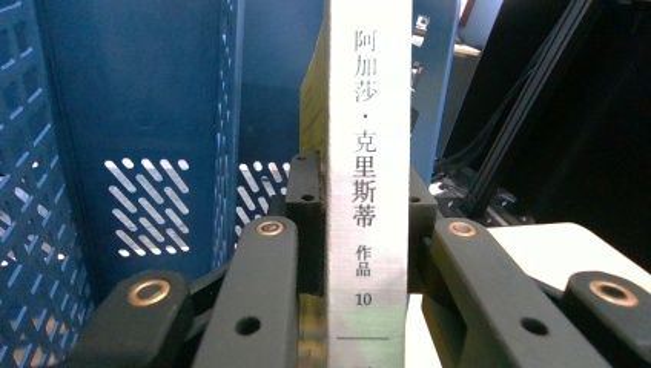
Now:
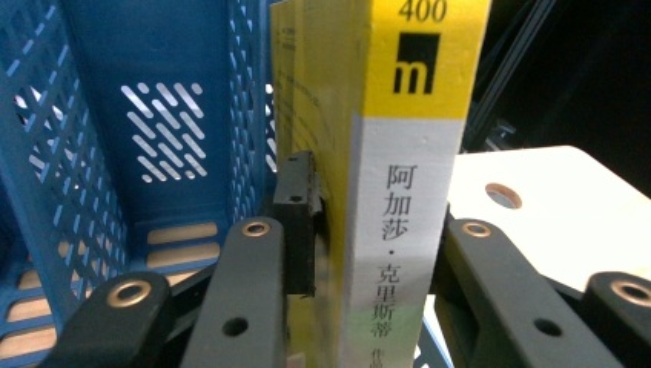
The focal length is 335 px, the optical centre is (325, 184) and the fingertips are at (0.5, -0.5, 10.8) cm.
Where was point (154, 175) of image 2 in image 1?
[132, 250]
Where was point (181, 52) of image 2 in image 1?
[170, 130]
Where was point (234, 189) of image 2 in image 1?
[214, 266]
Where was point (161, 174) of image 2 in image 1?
[141, 248]
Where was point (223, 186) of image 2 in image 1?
[204, 262]
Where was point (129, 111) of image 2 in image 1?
[111, 185]
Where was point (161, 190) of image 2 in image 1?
[138, 266]
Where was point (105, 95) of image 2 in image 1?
[87, 169]
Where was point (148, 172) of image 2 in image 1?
[125, 246]
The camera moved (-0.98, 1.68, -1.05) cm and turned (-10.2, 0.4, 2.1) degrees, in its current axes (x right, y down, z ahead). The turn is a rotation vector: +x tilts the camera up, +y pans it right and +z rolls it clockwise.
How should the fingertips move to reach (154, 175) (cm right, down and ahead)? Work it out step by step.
Same point in image 1: (132, 250)
Lens distortion: small
Without the rotation = (132, 250) rotated by (10.2, -0.4, -2.1) degrees = (134, 197)
Disparity in y = 197 − 175 = 22 px
Pixels from centre = 197 − 184 = 13 px
Depth = (focal length × move down − pixels from centre × move ahead) ÷ disparity = (335 × 1.68 − 13 × (-1.05)) ÷ 22 = (562.8 − (-13.65)) ÷ 22 = 576.45 ÷ 22 = 26.2 cm
Right of the camera = (x − centre x) × depth ÷ focal length = (154 − 325) × 26.2 ÷ 335 = -13.4 cm
Down from the camera = (y − centre y) × depth ÷ focal length = (175 − 184) × 26.2 ÷ 335 = -0.7 cm
Offset = (right, down, depth) − fingertips = (-13.4, -0.7, 26.2) − (0.5, -0.5, 10.8) = (-13.9, -0.2, 15.4) cm
Between the fingers? no
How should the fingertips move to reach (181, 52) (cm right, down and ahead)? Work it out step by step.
Same point in image 1: (170, 130)
Lens distortion: small
Without the rotation = (170, 130) rotated by (10.2, -0.4, -2.1) degrees = (157, 72)
Disparity in x = 157 − 181 = -24 px
Pixels from centre = 157 − 325 = -168 px
Depth = (focal length × move right − pixels from centre × move ahead) ÷ disparity = (335 × (-0.98) − (-168) × (-1.05)) ÷ (-24) = (-328.3 − 176.4) ÷ (-24) = -504.7 ÷ (-24) = 21.0 cm
Right of the camera = (x − centre x) × depth ÷ focal length = (181 − 325) × 21.0 ÷ 335 = -9.0 cm
Down from the camera = (y − centre y) × depth ÷ focal length = (52 − 184) × 21.0 ÷ 335 = -8.3 cm
Offset = (right, down, depth) − fingertips = (-9.0, -8.3, 21.0) − (0.5, -0.5, 10.8) = (-9.5, -7.8, 10.2) cm
Between the fingers? no
